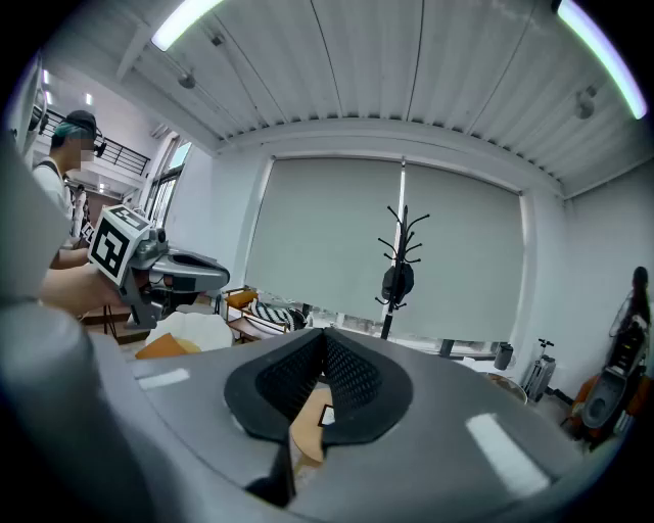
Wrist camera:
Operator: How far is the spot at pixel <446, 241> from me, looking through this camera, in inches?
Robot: About 54.2 in from the camera.
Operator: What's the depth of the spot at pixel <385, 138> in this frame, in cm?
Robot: That's 143.9 cm.
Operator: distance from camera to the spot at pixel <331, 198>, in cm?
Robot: Somewhere near 168.5 cm.
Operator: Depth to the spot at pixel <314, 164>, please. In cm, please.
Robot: Its depth is about 177.0 cm.
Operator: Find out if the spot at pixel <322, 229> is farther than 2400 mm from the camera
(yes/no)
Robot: No.
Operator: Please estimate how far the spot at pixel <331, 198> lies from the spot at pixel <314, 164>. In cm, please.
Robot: Estimated: 53.4 cm.
